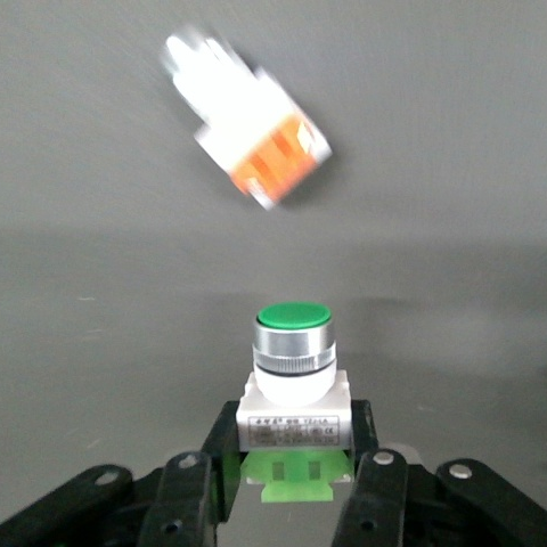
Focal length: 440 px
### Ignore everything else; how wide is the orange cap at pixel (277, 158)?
roughly 0.020 m

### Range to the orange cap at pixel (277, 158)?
It's 0.168 m away.

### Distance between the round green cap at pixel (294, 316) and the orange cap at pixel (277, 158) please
approx 0.063 m

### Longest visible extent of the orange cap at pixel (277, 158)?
0.034 m, roughly.

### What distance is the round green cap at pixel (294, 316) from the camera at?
That's 0.146 m.

